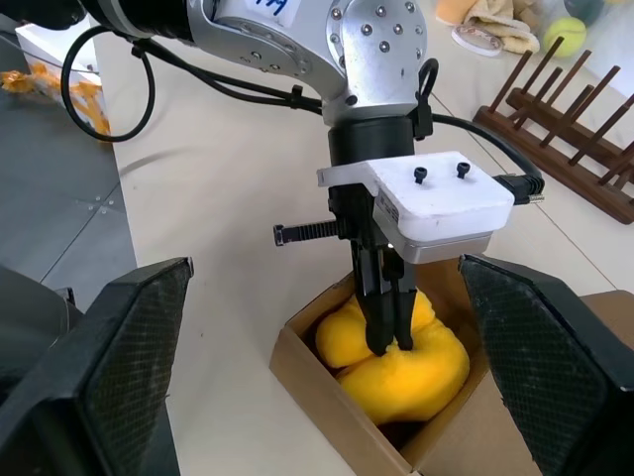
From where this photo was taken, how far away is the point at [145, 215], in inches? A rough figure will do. I'd estimate 13in.
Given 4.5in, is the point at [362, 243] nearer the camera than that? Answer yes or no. No.
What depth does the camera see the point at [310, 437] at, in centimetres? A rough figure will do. Roughly 24cm.
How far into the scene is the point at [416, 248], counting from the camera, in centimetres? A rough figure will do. 14cm or so.
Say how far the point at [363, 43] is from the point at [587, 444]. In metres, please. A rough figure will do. Looks like 0.18m.
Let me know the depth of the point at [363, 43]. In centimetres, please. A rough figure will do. Roughly 19cm from the viewpoint.
